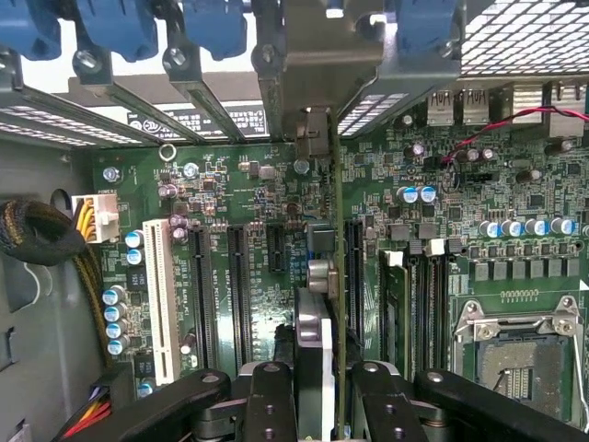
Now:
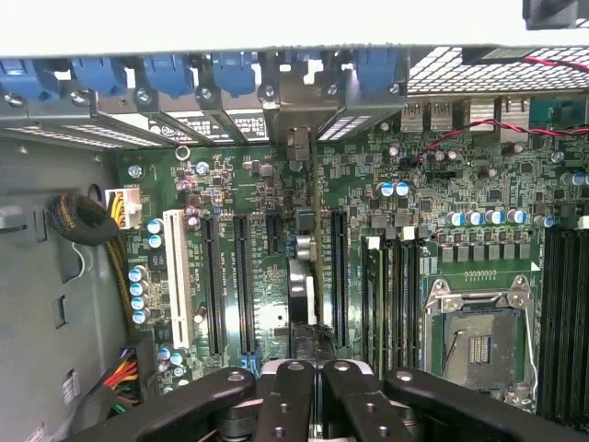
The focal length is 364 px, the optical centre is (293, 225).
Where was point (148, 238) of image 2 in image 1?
[126, 254]
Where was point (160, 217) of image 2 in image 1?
[140, 229]
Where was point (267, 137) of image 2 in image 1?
[267, 133]
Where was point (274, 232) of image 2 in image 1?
[276, 246]
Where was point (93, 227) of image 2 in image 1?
[52, 242]
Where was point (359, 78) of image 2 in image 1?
[399, 30]
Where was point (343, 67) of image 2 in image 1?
[373, 20]
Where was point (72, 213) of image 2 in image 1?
[18, 224]
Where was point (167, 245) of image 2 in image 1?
[148, 261]
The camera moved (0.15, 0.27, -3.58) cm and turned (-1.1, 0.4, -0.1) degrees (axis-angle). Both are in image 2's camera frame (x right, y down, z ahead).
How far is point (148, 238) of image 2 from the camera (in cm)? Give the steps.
Same point in image 1: (126, 254)
Lens distortion: small
Without the rotation = (126, 254) rotated by (1.1, -0.4, 0.1) degrees = (123, 247)
Shift in x = 123 − 148 = -25 px
Pixels from centre = 123 − 293 = -170 px
Depth = (focal length × move right − pixels from centre × move ahead) / shift = (364 × 0.15 − (-170) × (-3.58)) / (-25) = (54.6 − 608.6) / (-25) = -554 / (-25) = 22.2 cm
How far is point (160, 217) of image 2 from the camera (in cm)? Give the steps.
Same point in image 1: (140, 229)
Lens distortion: small
Without the rotation = (140, 229) rotated by (1.1, -0.4, 0.1) degrees = (137, 222)
Shift in x = 137 − 160 = -23 px
Pixels from centre = 137 − 293 = -156 px
Depth = (focal length × move right − pixels from centre × move ahead) / shift = (364 × 0.15 − (-156) × (-3.58)) / (-23) = (54.6 − 558.48) / (-23) = -503.88 / (-23) = 21.9 cm
